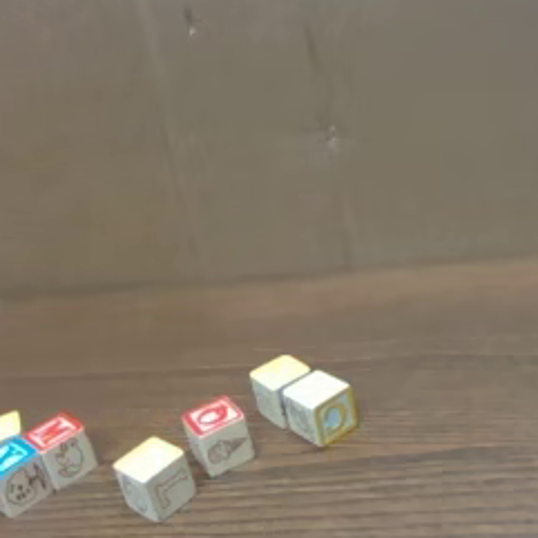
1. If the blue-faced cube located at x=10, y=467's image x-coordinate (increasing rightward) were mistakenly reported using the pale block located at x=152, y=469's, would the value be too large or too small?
too large
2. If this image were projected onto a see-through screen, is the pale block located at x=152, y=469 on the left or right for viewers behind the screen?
right
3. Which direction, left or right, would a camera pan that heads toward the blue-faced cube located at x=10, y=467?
left
